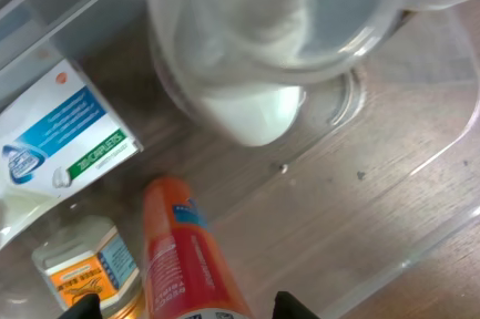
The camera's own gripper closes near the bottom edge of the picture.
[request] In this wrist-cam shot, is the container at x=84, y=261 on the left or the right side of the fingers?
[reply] Left
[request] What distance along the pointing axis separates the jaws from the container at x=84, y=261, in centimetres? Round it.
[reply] 6 centimetres
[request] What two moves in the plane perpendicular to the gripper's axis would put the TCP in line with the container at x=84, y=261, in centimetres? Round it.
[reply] Left 5 centimetres, down 3 centimetres
